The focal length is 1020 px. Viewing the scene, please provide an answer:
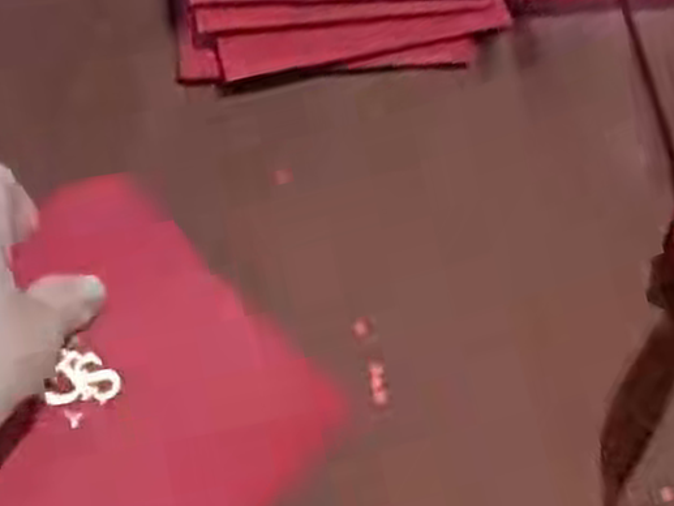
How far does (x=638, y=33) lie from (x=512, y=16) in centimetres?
6.3

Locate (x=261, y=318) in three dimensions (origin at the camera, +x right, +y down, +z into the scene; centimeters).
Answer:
(-3.2, 2.8, 42.4)

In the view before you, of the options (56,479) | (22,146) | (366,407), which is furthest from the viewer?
(22,146)

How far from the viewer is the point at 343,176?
0.474 m

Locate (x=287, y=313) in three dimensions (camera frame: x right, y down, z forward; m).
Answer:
(-0.021, 0.026, 0.428)

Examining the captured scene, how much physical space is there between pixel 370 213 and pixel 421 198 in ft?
0.084

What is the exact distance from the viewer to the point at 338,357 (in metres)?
0.424

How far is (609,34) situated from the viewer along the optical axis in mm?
506

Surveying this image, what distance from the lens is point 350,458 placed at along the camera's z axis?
41.0 centimetres

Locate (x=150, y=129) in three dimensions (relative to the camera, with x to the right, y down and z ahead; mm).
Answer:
(-87, -57, 474)

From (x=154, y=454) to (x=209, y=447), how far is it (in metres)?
0.022

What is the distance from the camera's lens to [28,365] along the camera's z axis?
1.081 feet

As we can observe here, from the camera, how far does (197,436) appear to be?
403 mm

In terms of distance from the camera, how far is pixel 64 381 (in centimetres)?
39.0

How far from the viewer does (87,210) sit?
16.05 inches

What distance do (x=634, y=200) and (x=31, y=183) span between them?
27.5 centimetres

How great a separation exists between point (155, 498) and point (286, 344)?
0.082 m

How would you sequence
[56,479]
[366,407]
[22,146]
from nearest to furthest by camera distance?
[56,479] < [366,407] < [22,146]

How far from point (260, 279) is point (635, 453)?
0.170m

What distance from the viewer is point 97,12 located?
20.20 inches

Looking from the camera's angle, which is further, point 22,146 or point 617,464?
point 22,146

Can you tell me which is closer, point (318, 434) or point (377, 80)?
point (318, 434)

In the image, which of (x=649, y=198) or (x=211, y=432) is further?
(x=649, y=198)
